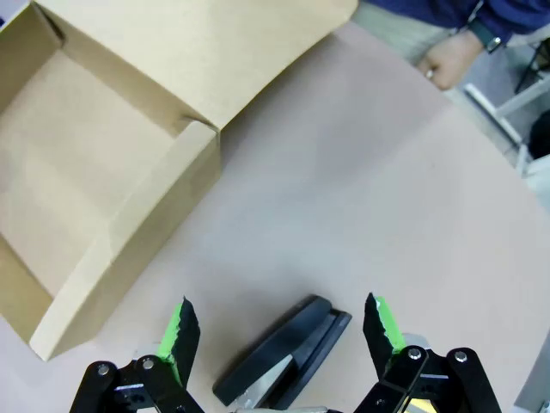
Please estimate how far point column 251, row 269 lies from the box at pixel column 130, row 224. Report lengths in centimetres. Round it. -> 12 cm
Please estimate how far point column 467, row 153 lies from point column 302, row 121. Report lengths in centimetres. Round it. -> 20 cm
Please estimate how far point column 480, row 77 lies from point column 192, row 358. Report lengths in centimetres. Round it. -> 176 cm
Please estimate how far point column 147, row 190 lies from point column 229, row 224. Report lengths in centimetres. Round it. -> 10 cm
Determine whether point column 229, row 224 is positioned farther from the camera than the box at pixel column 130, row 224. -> yes
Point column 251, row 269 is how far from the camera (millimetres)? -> 251 mm
